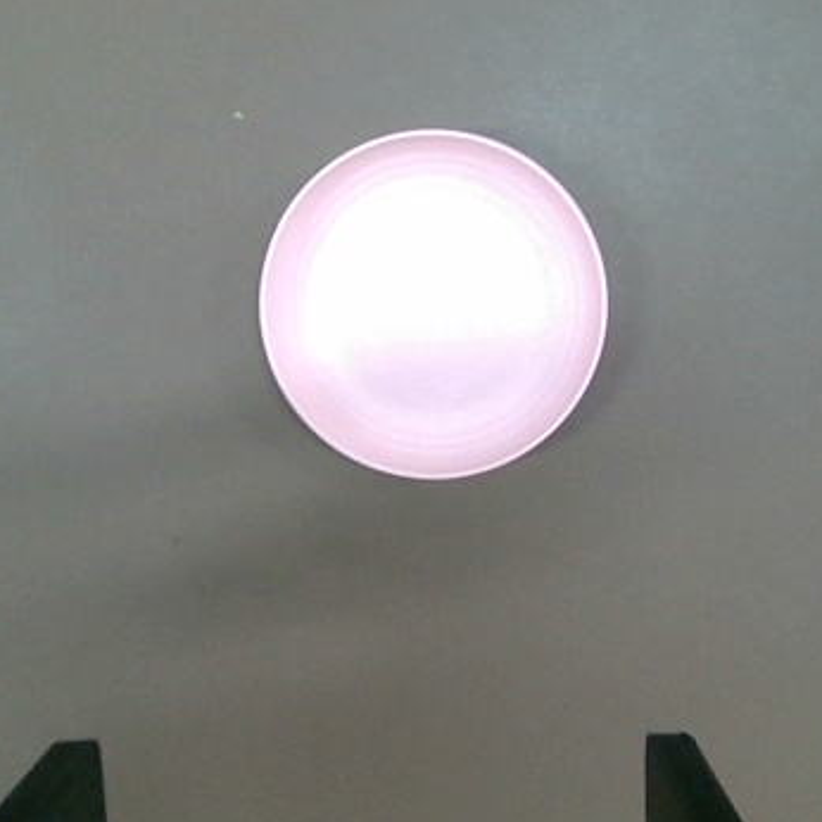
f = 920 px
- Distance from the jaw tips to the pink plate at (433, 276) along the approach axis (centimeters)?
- 38.7 centimeters from the fingertips.
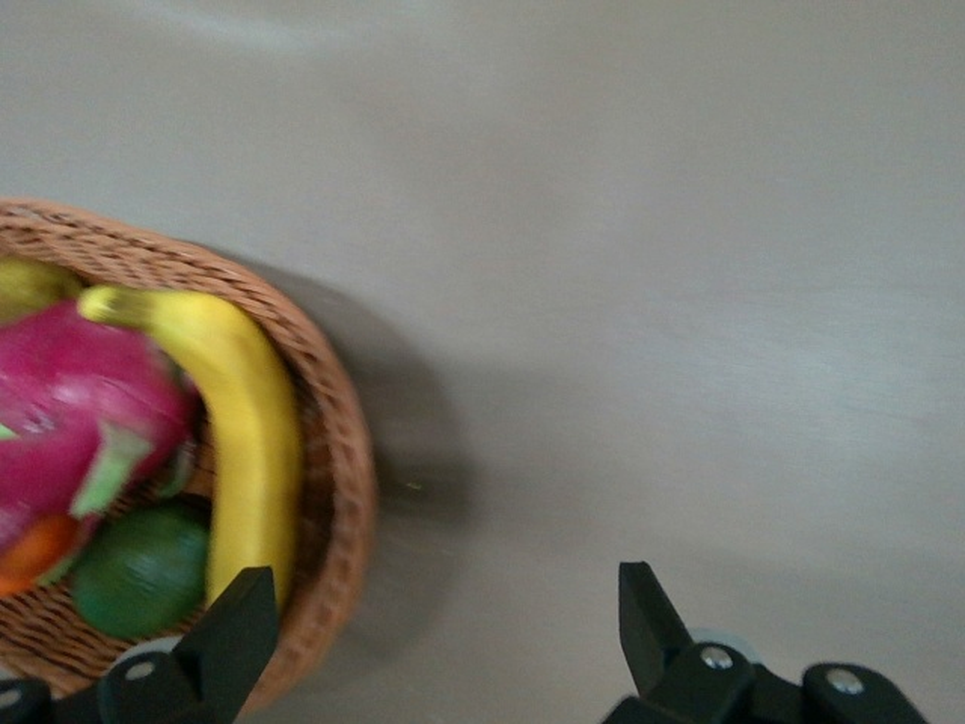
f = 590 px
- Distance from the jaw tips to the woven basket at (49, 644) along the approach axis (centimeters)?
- 15.5 centimeters from the fingertips.
